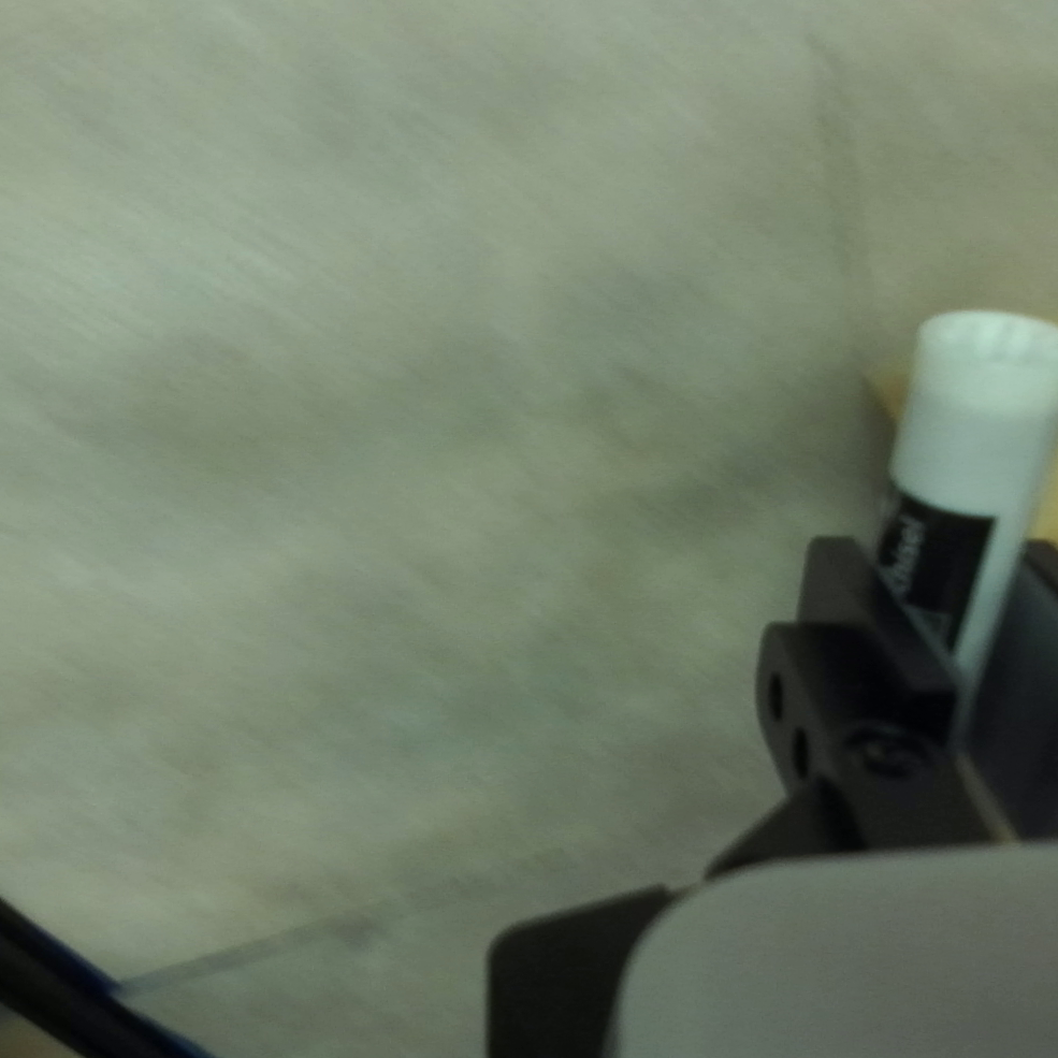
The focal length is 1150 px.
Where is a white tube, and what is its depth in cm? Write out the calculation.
Location: (998, 360)
Edge pixels: (890, 464), (1035, 513)
Span in the image = √((1035 - 890)² + (513 - 464)²) = 153 px
True span ≈ 1.8 cm
Depth = focal length × true span / span in the image = 1150 × 1.8 / 153 = 13.5 cm
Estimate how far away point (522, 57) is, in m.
0.216
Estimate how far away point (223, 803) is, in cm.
36.8
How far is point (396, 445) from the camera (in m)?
0.276
